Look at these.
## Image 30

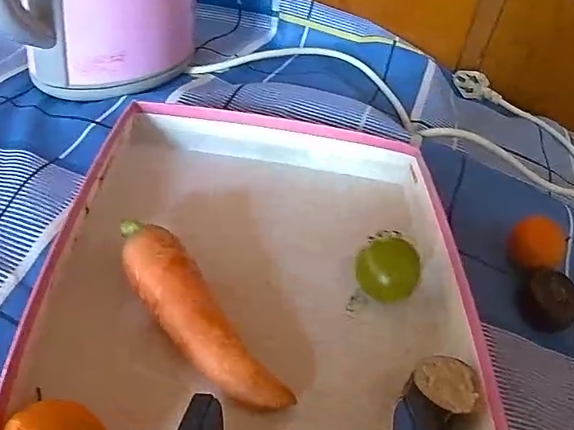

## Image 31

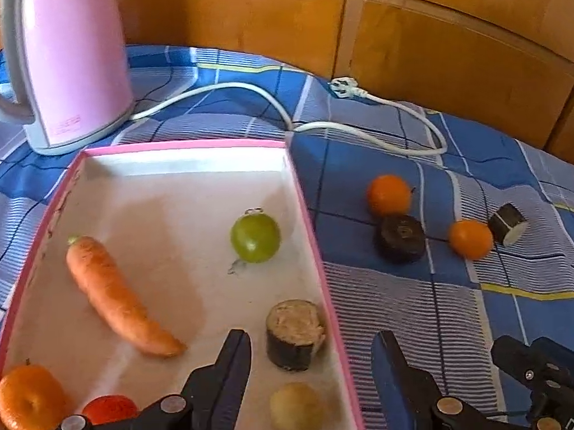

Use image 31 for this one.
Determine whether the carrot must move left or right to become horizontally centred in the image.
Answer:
Right.
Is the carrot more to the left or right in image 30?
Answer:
Left.
